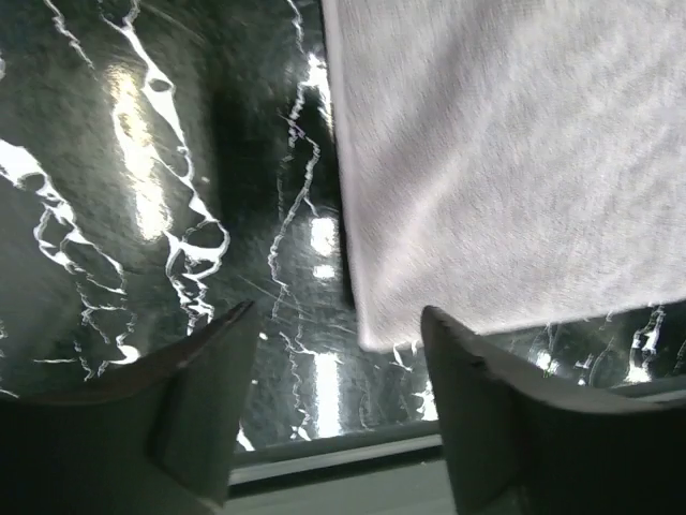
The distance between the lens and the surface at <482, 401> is 0.086 m.
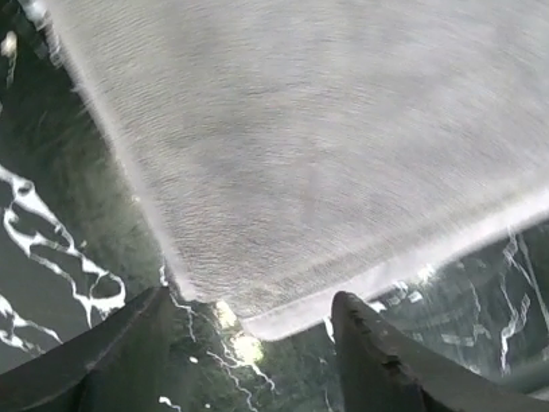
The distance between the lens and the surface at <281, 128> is 0.227 m.
